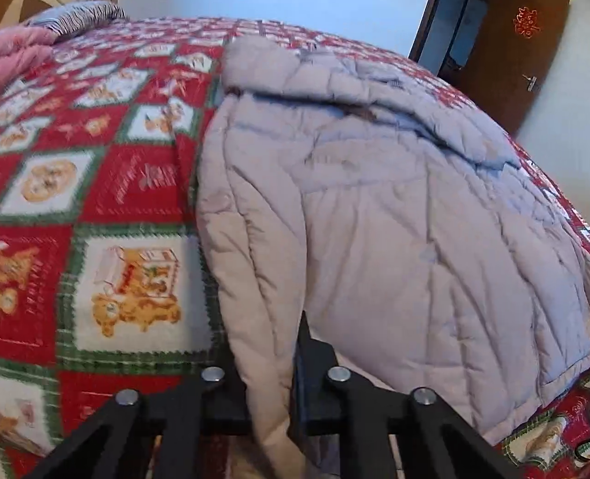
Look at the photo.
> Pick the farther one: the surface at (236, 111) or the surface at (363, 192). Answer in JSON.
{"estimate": "surface at (236, 111)"}
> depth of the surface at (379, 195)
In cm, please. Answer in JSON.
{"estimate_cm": 18.8}
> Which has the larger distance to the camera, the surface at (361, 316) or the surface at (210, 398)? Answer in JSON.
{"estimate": "surface at (361, 316)"}
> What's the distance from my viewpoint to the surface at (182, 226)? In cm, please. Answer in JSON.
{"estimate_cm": 17.2}
